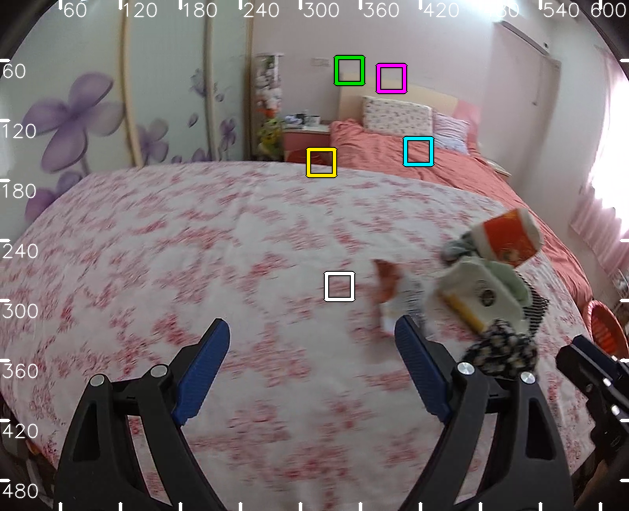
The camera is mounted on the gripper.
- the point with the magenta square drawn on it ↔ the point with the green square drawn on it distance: 41.8 cm.
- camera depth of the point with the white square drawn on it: 23.3 cm.
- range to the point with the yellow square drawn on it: 189.3 cm.
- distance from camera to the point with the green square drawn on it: 178.6 cm.
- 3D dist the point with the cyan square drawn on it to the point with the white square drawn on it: 180.9 cm.
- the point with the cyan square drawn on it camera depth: 162.7 cm.
